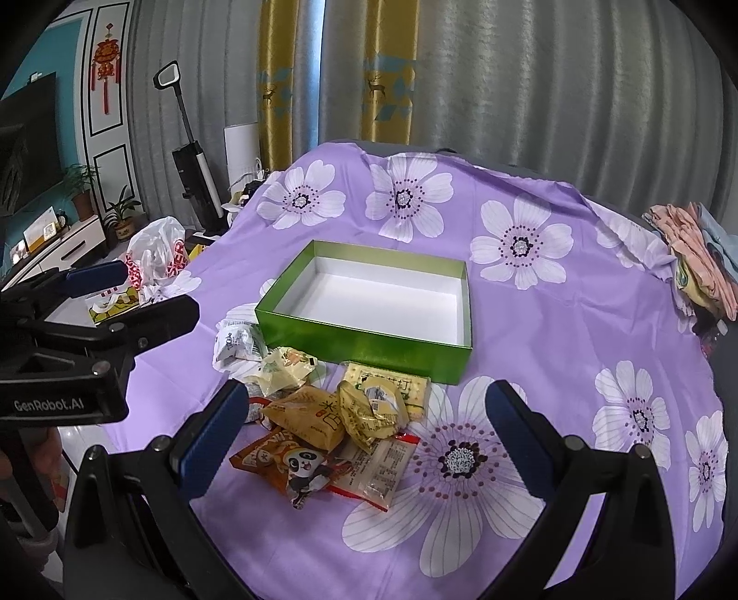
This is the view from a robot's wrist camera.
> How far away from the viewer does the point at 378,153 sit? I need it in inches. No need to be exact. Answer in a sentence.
Relative to the camera, the point at 378,153 sits at a depth of 25 inches.
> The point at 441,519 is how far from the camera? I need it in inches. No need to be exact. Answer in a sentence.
The estimated depth of the point at 441,519 from the camera is 8 inches.
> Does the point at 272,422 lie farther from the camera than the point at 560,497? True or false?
true
